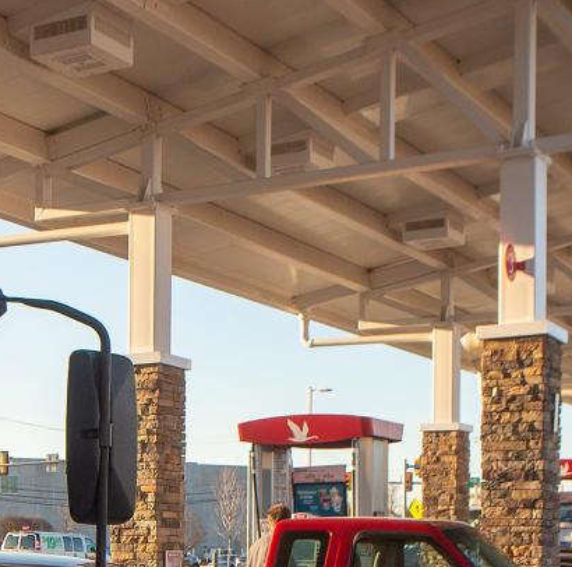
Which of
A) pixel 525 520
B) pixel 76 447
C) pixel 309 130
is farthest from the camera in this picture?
pixel 309 130

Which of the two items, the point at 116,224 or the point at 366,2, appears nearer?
the point at 366,2

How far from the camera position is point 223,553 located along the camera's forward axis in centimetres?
3391

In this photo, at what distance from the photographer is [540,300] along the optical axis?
14592mm

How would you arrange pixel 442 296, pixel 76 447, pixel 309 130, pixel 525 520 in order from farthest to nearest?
pixel 442 296, pixel 309 130, pixel 525 520, pixel 76 447

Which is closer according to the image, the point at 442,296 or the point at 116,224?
the point at 116,224

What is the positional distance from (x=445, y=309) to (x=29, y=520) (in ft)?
42.6

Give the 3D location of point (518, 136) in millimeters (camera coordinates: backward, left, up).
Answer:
(-14609, -2597, 1646)

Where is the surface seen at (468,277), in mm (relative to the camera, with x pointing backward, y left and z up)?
(-26549, -3712, 137)

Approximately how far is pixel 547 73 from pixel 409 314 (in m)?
14.0

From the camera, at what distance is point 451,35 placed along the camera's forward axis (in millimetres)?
15686

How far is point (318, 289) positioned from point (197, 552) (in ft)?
53.0

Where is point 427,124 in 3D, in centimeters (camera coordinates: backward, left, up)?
(-1869, -202, 224)

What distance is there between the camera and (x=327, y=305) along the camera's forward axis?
2899 centimetres

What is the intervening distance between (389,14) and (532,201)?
2696 millimetres

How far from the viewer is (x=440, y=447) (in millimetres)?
25894

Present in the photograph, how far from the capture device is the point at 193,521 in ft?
189

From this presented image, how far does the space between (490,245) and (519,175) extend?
1006cm

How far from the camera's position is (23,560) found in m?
6.91

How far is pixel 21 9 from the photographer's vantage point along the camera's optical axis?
1500cm

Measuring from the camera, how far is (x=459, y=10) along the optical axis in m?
14.7

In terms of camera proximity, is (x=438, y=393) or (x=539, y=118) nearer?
(x=539, y=118)

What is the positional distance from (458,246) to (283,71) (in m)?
8.42
